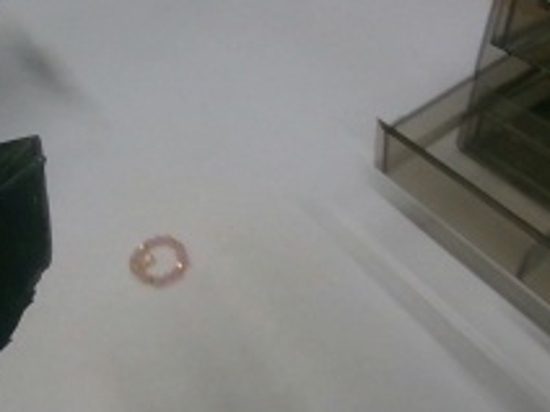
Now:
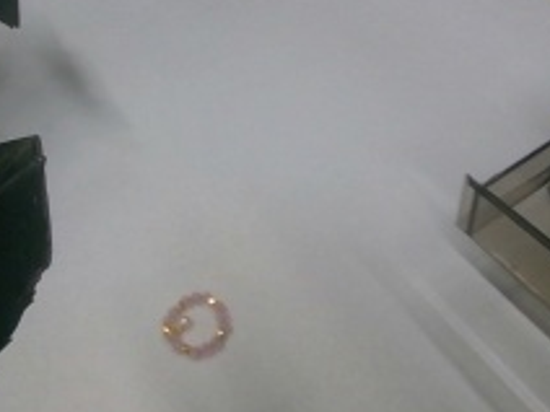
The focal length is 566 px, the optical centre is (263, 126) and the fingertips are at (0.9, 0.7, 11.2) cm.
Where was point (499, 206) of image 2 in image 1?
[410, 146]
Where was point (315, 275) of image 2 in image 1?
[260, 218]
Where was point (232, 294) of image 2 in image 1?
[189, 235]
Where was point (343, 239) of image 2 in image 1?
[283, 189]
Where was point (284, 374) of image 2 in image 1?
[234, 294]
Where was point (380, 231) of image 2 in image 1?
[314, 182]
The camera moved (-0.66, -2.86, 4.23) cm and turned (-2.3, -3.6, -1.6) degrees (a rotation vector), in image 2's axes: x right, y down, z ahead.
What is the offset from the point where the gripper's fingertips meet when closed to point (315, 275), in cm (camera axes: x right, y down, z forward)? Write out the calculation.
In image 1: (260, 218)
Lens distortion: small
Corrected for the turn = (260, 218) rotated by (2.3, 3.6, 1.6) degrees = (293, 195)
Disparity in y = 195 - 275 = -80 px
Pixels from centre = 195 - 126 = 69 px
Depth = (focal length × move down - pixels from centre × move ahead) / disparity = (566 × (-2.86) - 69 × 4.23) / (-80) = (-1618.76 - 291.87) / (-80) = -1910.63 / (-80) = 23.9 cm
Right of the camera = (x - centre x) × depth / focal length = (315 - 263) × 23.9 / 566 = 2.2 cm
Down from the camera = (y - centre y) × depth / focal length = (275 - 126) × 23.9 / 566 = 6.3 cm
From the fingertips = (right, down, depth) - fingertips = (2.2, 6.3, 23.9) - (0.9, 0.7, 11.2) = (1.3, 5.6, 12.7) cm
Between the fingers? no
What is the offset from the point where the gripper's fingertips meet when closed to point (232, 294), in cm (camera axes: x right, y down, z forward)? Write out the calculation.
In image 1: (189, 235)
Lens distortion: small
Corrected for the turn = (189, 235) rotated by (2.3, 3.6, 1.6) degrees = (223, 209)
Disparity in y = 209 - 294 = -85 px
Pixels from centre = 209 - 126 = 83 px
Depth = (focal length × move down - pixels from centre × move ahead) / disparity = (566 × (-2.86) - 83 × 4.23) / (-85) = (-1618.76 - 351.09) / (-85) = -1969.85 / (-85) = 23.2 cm
Right of the camera = (x - centre x) × depth / focal length = (232 - 263) × 23.2 / 566 = -1.3 cm
Down from the camera = (y - centre y) × depth / focal length = (294 - 126) × 23.2 / 566 = 6.9 cm
From the fingertips = (right, down, depth) - fingertips = (-1.3, 6.9, 23.2) - (0.9, 0.7, 11.2) = (-2.2, 6.2, 12.0) cm
Between the fingers? no
